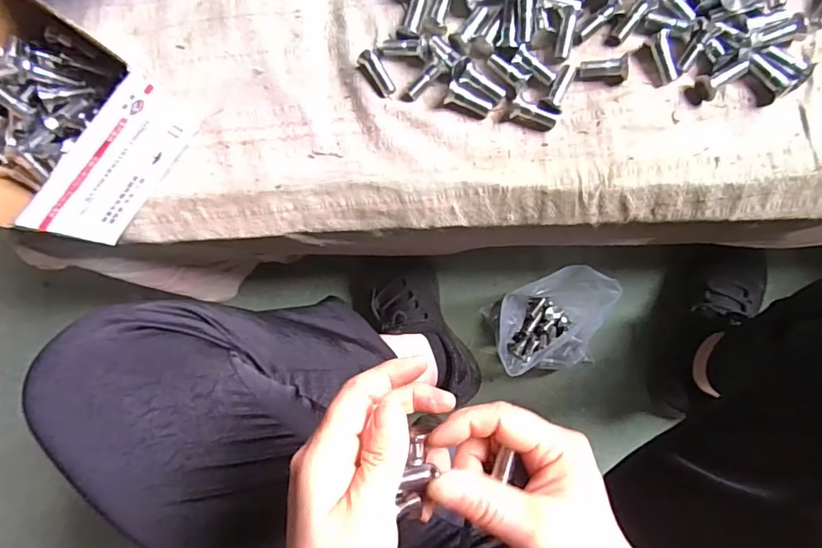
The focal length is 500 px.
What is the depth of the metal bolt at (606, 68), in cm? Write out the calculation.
Endpoints: (576, 75), (629, 69)
Physical span ≈ 3.9 cm
Span in the image = √((629 − 576)² + (75 − 69)²) = 53 px
Distance from the camera = focal length × physical span ÷ span in the image = 500 × 3.9 ÷ 53 = 36.8 cm
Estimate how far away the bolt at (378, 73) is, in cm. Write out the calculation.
Endpoints: (362, 52), (393, 94)
Physical span ≈ 4.0 cm
Span in the image = √((393 − 362)² + (94 − 52)²) = 52 px
Distance from the camera = focal length × physical span ÷ span in the image = 500 × 4.0 ÷ 52 = 38.5 cm
